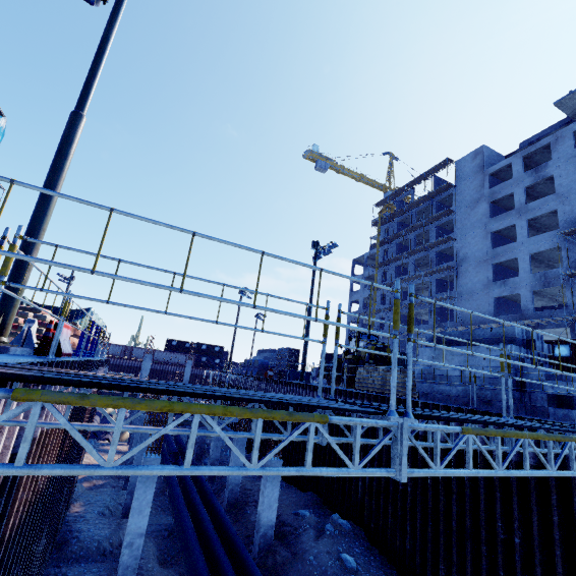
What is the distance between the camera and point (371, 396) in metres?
15.5

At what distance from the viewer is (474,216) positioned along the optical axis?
134 feet

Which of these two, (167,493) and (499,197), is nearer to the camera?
(167,493)

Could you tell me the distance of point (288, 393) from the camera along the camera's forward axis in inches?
934

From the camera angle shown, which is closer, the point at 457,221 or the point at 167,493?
the point at 167,493

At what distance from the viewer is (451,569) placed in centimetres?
1048

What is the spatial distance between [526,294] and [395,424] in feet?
124

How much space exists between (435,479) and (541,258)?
34333mm

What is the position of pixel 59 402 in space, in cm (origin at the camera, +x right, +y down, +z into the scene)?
(-147, 74, 213)

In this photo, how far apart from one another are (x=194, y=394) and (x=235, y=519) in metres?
18.0

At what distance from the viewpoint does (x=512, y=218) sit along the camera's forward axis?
36.1 m

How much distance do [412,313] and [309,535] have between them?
14.2m

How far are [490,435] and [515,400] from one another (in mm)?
8830

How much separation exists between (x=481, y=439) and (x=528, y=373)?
8.35ft

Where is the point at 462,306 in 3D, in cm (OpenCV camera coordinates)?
(2138, 232, 3943)

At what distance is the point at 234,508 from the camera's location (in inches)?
692

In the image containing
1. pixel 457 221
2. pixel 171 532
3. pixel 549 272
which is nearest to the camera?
pixel 171 532

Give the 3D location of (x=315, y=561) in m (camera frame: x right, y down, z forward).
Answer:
(1.06, 10.21, 12.17)

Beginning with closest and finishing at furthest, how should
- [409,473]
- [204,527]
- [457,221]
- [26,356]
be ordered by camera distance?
[409,473]
[26,356]
[204,527]
[457,221]

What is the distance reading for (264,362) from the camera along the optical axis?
3272 centimetres

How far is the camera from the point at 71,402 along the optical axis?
7.07 feet

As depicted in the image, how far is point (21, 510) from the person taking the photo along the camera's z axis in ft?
19.5

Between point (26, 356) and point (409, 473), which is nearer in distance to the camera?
point (409, 473)
